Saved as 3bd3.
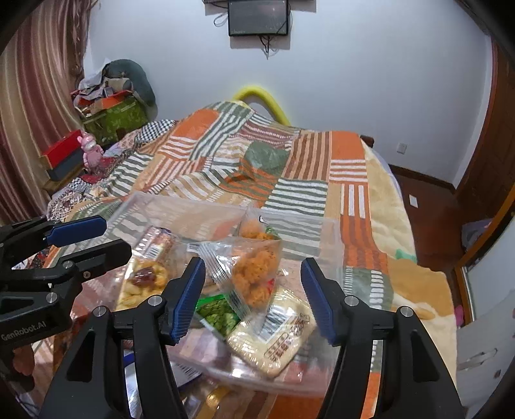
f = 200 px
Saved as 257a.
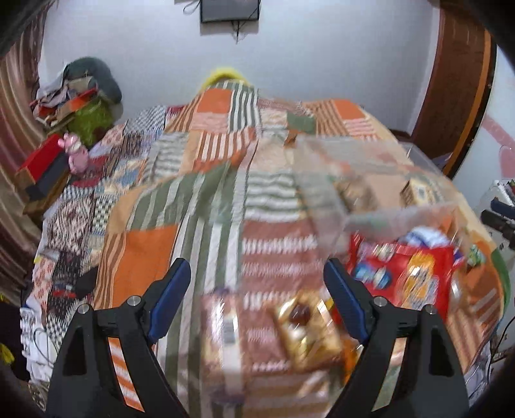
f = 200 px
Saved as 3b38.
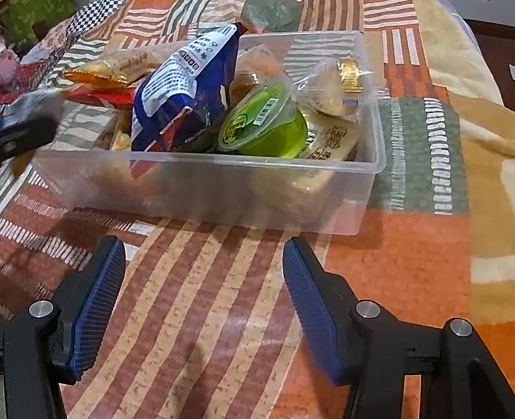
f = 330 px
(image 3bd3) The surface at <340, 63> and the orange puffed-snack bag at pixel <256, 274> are 58.1 inches apart.
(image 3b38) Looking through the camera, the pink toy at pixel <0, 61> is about 31.3 inches away.
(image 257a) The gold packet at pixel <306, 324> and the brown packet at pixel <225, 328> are 2.9 inches apart.
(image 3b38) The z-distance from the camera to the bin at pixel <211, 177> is 7.6 inches.
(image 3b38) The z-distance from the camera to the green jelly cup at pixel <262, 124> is 7.2 inches.
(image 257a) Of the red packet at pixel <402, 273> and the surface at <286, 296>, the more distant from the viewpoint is the surface at <286, 296>.
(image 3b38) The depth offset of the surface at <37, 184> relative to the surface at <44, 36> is -28.2 inches.
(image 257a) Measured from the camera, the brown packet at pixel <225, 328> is 6.2 inches away.
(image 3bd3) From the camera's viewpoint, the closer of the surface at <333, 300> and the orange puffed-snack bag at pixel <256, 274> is the surface at <333, 300>.
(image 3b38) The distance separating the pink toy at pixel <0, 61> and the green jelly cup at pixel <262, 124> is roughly 44.8 inches.
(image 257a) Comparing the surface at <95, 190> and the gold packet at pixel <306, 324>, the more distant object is the surface at <95, 190>.
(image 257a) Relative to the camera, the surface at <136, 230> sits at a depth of 10.5 inches.
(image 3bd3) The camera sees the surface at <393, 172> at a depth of 55.8 inches.
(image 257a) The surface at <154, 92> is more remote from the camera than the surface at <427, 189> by 37.6 inches.
